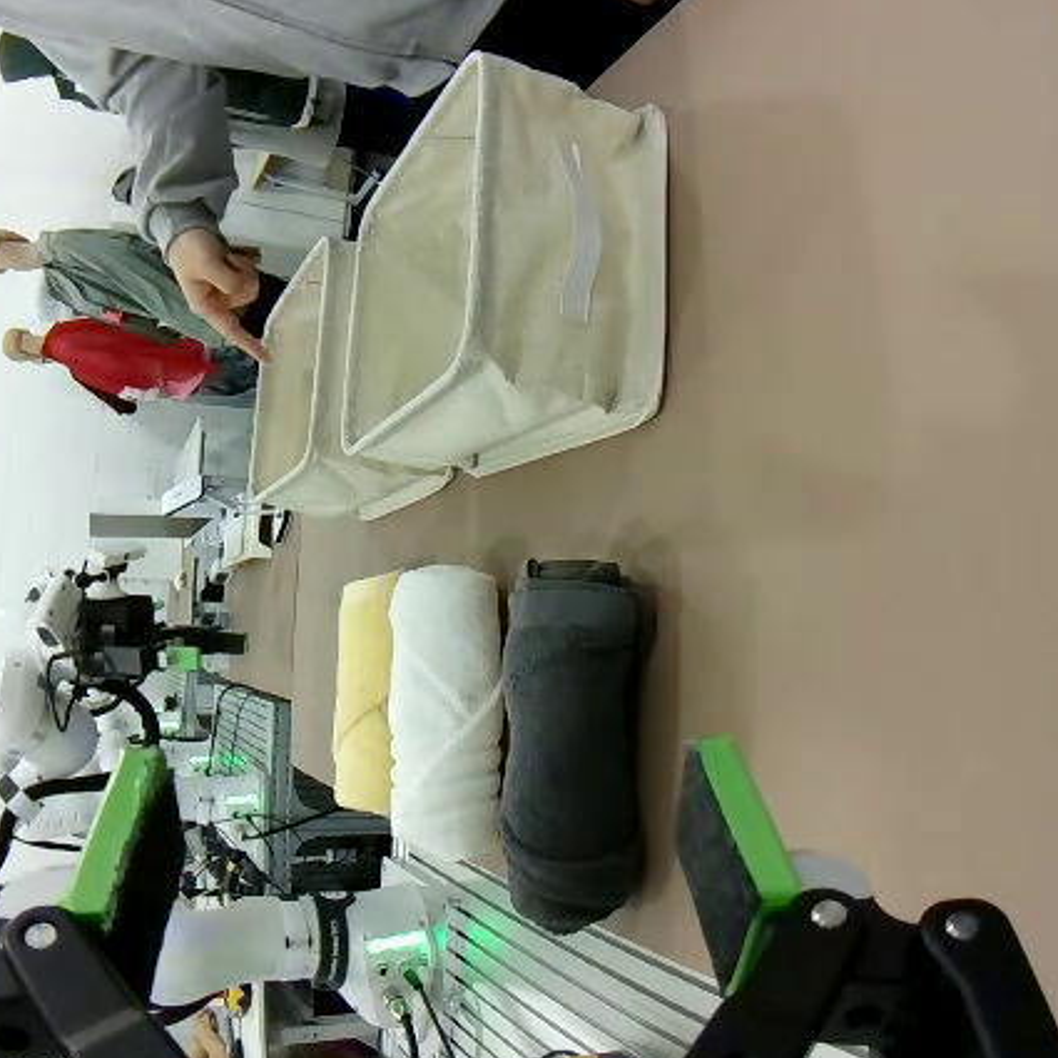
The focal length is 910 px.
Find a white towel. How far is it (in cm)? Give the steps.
Location: (446, 693)
Opposite edges: (445, 566), (445, 857)
Size in the image = 857 - 566 = 291 px
True size ≈ 21.3 cm
Distance from the camera = focal length * true size / size in the image = 910 * 21.3 / 291 = 66.6 cm
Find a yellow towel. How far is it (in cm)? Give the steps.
Location: (362, 760)
Opposite edges: (359, 809), (369, 577)
Size in the image = sqrt((369 - 359)^2 + (809 - 577)^2) = 232 px
True size ≈ 21.4 cm
Distance from the camera = focal length * true size / size in the image = 910 * 21.4 / 232 = 83.9 cm
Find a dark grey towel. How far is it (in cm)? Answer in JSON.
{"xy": [578, 623], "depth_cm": 48.5}
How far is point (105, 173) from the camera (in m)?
5.608
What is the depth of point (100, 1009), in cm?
9.0
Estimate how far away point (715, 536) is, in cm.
47.0
